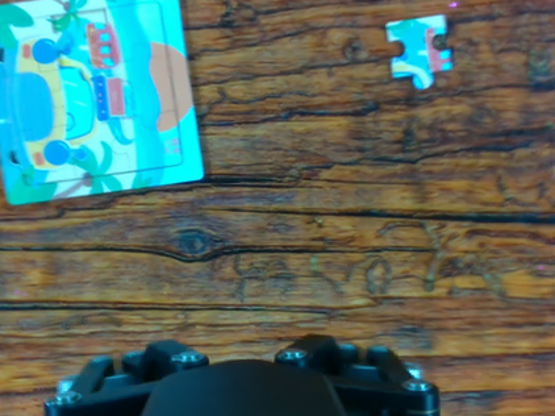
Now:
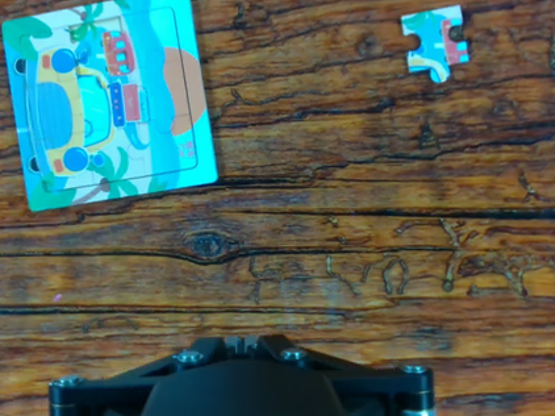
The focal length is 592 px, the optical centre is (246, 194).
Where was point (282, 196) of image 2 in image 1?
[267, 195]
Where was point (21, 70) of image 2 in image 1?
[0, 59]
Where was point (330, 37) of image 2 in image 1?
[317, 40]
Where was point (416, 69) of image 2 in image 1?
[399, 74]
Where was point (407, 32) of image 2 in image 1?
[391, 38]
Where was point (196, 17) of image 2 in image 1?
[183, 13]
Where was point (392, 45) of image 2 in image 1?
[377, 50]
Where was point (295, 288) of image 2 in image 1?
[279, 287]
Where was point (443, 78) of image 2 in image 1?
[426, 84]
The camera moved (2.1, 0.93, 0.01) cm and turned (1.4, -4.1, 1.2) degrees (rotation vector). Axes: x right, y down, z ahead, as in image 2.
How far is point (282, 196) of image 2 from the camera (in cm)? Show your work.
Match in image 1: (267, 195)
Lens distortion: small
Corrected for the turn = (267, 195) rotated by (-1.4, 4.1, -1.2) degrees = (310, 209)
Disparity in x = 310 − 282 = 28 px
Pixels from centre = 310 − 246 = 64 px
Depth = (focal length × move right − pixels from centre × move ahead) / disparity = (592 × 2.1 − 64 × 0.01) / 28 = (1243.2 − 0.64) / 28 = 1242.56 / 28 = 44.4 cm
